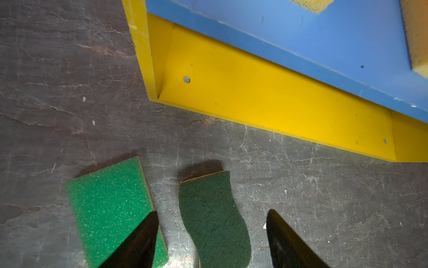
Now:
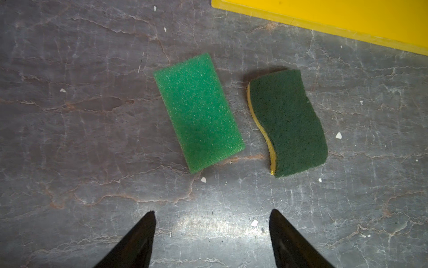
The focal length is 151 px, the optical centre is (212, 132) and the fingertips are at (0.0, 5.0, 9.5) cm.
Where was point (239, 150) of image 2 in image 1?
[161, 265]
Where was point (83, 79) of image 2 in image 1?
out of view
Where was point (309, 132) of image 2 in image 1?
[233, 238]
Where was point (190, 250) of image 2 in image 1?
out of view
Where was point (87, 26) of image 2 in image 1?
out of view
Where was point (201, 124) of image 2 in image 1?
[118, 240]
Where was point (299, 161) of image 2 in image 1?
out of view
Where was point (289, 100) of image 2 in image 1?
[215, 207]
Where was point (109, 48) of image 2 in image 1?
[15, 144]
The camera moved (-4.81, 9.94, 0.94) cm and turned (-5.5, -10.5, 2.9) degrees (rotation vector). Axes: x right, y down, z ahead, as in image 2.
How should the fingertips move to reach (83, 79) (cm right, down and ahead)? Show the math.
Same point in image 1: out of view, so can't triangulate
Depth ≈ 17.6 cm
Right of the camera ≈ -15.1 cm
Down from the camera ≈ -5.8 cm
From the fingertips = (right, down, depth) − fingertips = (-15.1, -5.8, 17.6) − (0.0, 5.0, 9.5) = (-15.1, -10.8, 8.1) cm
Would the fingertips close on that exact spot? no
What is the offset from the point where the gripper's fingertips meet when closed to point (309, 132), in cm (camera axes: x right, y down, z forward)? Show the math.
Same point in image 1: (233, 238)
Lens distortion: small, but non-square pixels can throw off triangulation
Depth ≈ 17.6 cm
Right of the camera = (x − centre x) × depth / focal length = (309 − 212) × 17.6 / 151 = 11.3 cm
Down from the camera = (y − centre y) × depth / focal length = (132 − 132) × 17.6 / 151 = 0.0 cm
From the fingertips = (right, down, depth) − fingertips = (11.3, 0.0, 17.6) − (0.0, 5.0, 9.5) = (11.3, -5.0, 8.1) cm
Would the fingertips close on that exact spot? no
